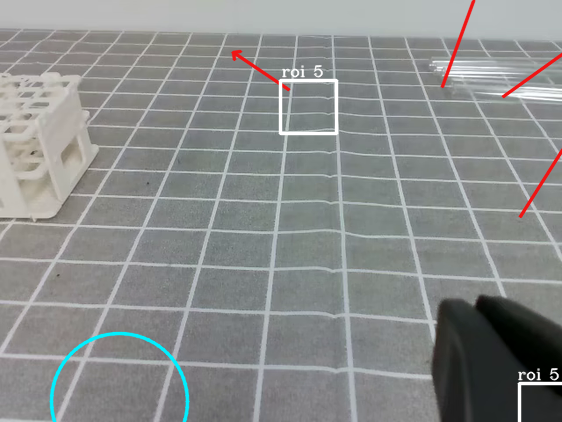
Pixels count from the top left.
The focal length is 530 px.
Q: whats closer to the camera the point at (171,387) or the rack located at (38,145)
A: Looks like the point at (171,387).
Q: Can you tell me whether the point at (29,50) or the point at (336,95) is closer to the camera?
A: The closer one is the point at (336,95).
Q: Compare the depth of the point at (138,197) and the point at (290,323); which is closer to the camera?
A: The point at (290,323) sits closer.
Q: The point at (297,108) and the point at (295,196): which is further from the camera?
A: Probably the point at (297,108).
